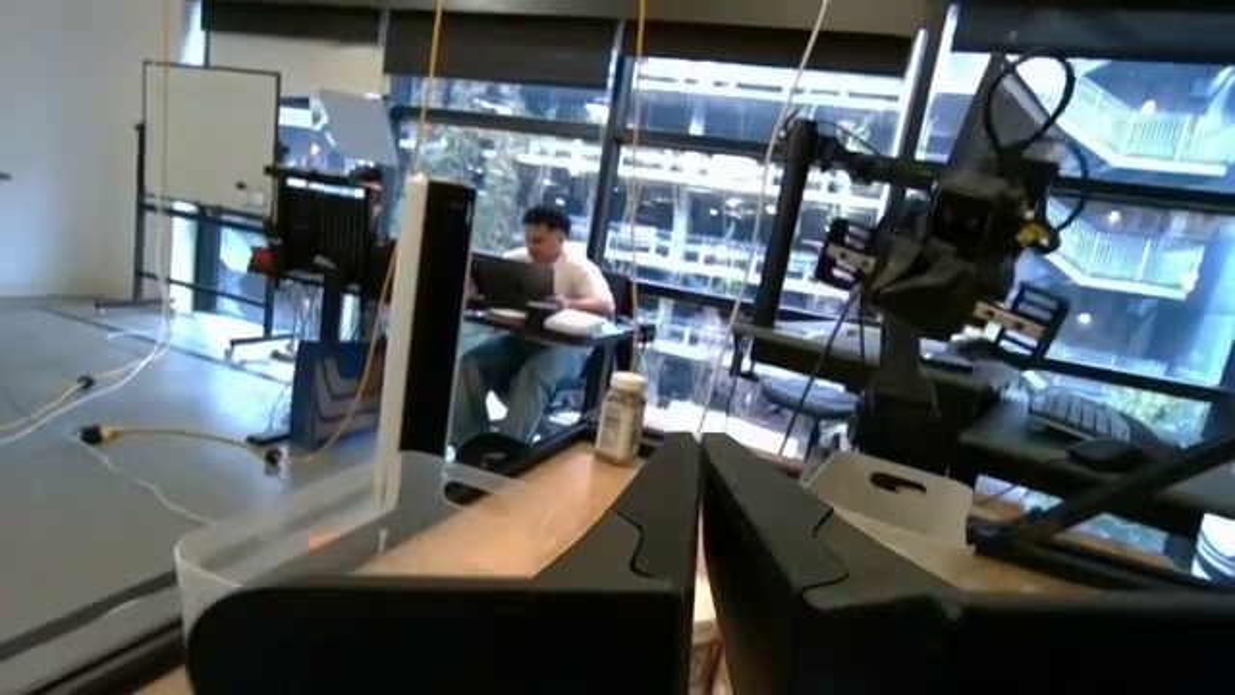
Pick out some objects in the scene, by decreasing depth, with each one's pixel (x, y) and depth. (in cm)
- whiteboard: [305, 68]; 395.7 cm
- whiteboard: [211, 136]; 345.4 cm
- blue box: [327, 381]; 288.3 cm
- black laptop: [510, 284]; 256.7 cm
- black keyboard: [1060, 410]; 106.6 cm
- black computer mouse: [1116, 456]; 85.1 cm
- white plastic container: [624, 406]; 75.5 cm
- clear plastic bin: [444, 518]; 50.7 cm
- white plastic container: [219, 558]; 33.1 cm

